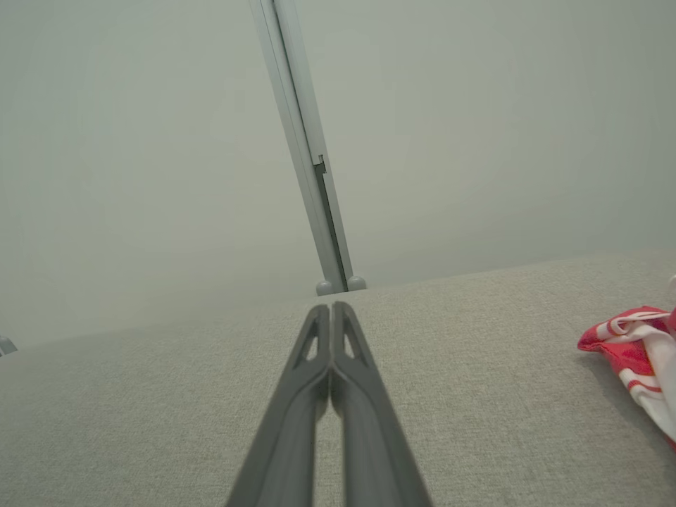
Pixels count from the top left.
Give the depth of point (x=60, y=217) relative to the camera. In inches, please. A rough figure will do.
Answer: 31 inches.
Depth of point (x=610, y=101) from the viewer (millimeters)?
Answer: 601 millimeters.
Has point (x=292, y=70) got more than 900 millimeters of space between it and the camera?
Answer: No.
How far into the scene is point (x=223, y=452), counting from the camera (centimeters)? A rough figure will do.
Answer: 22 centimeters.
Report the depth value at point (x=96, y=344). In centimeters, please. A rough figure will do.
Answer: 45 centimeters.
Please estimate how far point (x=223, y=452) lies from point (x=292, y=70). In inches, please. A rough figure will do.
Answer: 24 inches.
